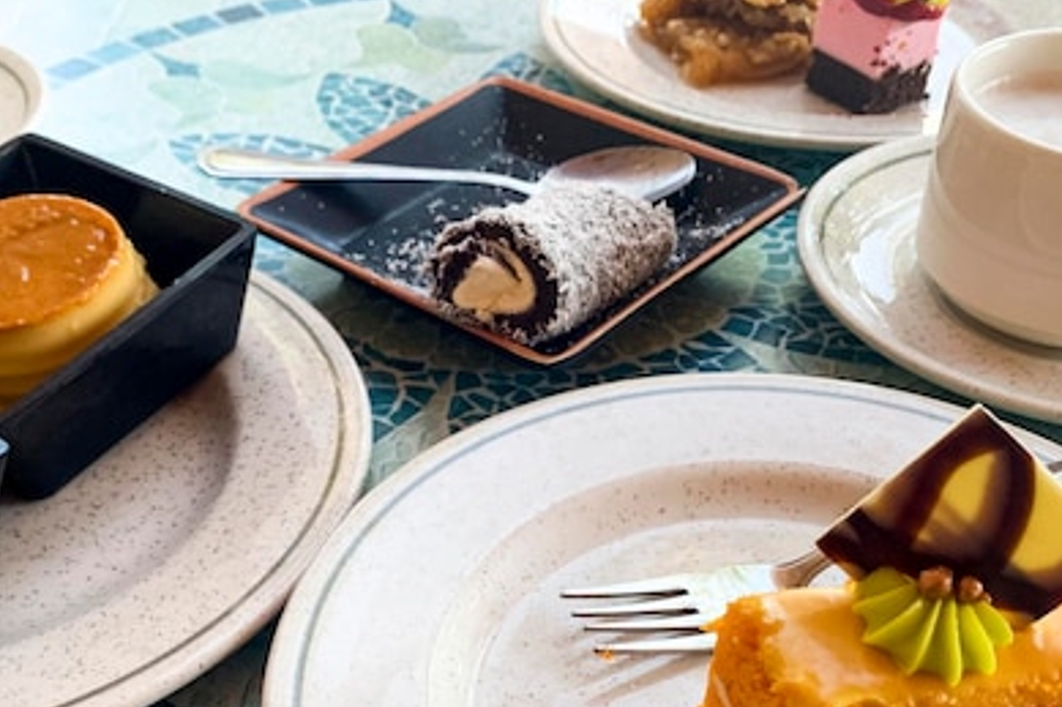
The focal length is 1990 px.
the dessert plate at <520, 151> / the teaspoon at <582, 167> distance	0.034 m
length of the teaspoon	0.142 m
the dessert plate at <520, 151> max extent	0.161 m
